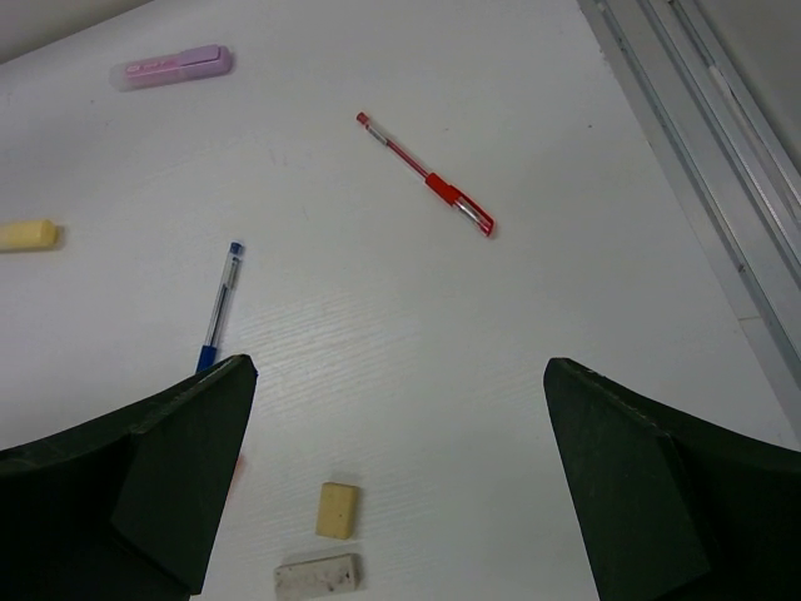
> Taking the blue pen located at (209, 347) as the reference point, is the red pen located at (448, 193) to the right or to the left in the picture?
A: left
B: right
B
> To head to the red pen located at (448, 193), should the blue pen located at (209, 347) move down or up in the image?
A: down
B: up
B
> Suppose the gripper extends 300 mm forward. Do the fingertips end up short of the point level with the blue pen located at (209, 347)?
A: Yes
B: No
B
